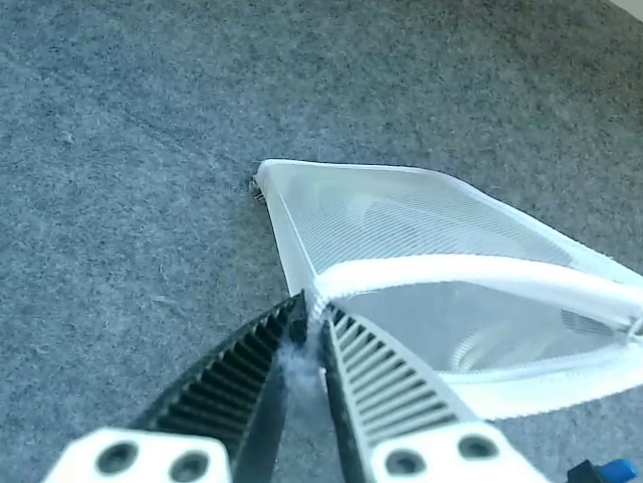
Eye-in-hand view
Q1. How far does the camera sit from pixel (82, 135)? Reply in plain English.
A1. 28.4 centimeters from the camera.

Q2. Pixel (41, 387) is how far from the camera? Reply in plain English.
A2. I'd say 26.2 centimeters.

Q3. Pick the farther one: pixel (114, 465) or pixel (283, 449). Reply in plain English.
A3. That would be pixel (283, 449).

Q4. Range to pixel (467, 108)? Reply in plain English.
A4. The camera is 33.0 centimeters from pixel (467, 108).

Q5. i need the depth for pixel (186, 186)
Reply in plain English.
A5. Looks like 29.0 centimeters.

